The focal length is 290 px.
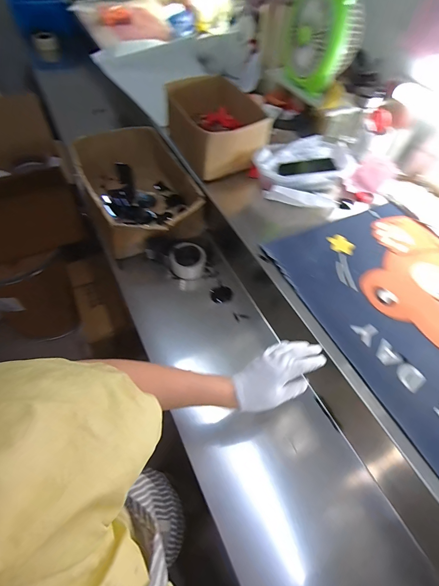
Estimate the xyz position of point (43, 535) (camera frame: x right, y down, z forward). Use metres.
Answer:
(-0.072, 0.100, 0.120)

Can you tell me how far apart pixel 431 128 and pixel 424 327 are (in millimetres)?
652

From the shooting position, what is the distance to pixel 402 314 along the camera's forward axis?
1.971 feet

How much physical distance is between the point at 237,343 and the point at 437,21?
2.964ft

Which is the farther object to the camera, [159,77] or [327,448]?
[159,77]

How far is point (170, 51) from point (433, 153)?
3.526 feet

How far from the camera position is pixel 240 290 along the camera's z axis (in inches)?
30.91

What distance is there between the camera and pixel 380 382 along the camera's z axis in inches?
20.53

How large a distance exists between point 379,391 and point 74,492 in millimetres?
523

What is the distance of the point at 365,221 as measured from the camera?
30.29 inches

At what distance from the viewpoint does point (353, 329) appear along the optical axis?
57.7cm

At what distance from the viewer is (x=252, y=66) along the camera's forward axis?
3.926 feet

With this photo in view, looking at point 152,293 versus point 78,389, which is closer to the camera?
point 78,389

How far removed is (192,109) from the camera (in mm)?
946

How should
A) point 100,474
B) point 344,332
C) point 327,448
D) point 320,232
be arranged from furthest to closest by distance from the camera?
point 327,448 → point 320,232 → point 344,332 → point 100,474

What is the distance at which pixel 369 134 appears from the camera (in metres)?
0.84

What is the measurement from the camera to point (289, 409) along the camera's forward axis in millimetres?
957

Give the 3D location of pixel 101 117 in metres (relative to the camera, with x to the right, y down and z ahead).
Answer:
(-0.545, -0.809, 1.350)

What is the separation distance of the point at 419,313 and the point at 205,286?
499mm

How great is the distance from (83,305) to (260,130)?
2.856ft

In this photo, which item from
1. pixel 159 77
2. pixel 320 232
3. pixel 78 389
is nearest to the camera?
pixel 78 389

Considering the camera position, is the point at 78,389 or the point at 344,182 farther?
the point at 344,182

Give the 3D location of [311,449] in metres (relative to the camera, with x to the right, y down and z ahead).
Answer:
(0.290, 0.492, 0.911)
